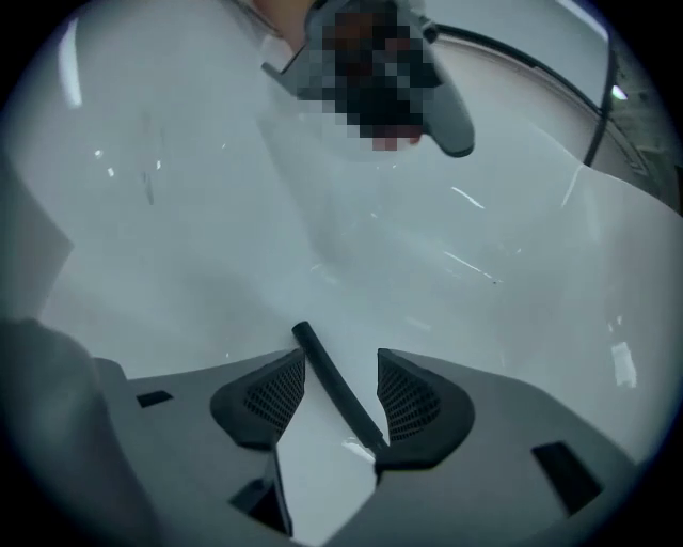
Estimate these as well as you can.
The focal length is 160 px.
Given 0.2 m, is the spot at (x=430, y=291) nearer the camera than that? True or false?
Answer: false
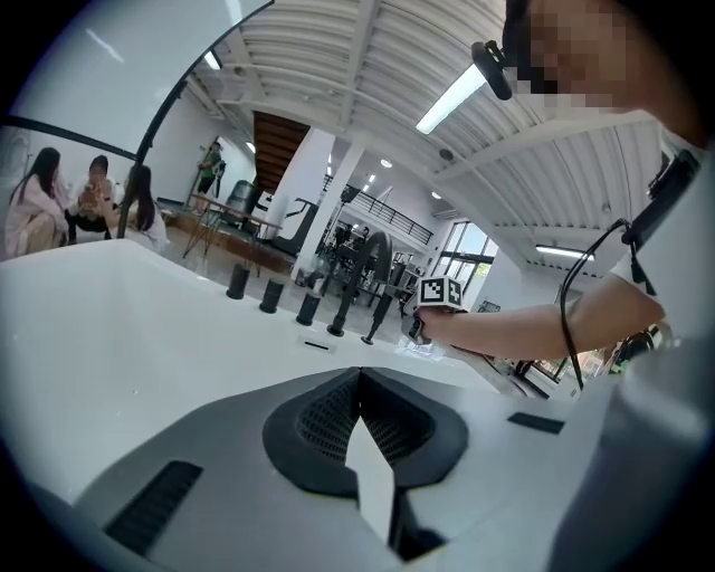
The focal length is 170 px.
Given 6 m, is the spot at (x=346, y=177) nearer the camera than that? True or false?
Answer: true
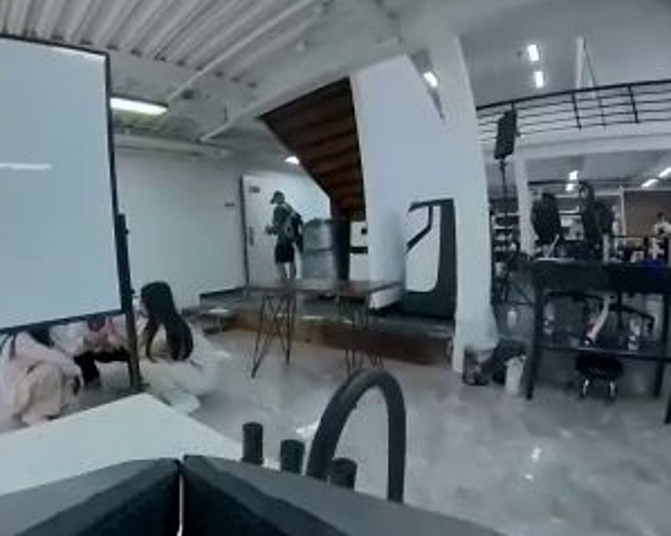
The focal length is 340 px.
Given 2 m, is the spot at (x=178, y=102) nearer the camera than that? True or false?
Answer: false
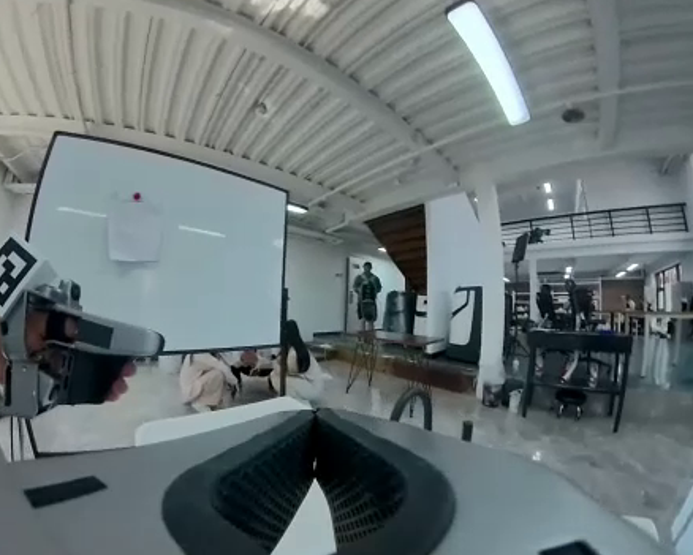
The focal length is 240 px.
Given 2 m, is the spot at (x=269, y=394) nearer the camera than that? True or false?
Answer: false
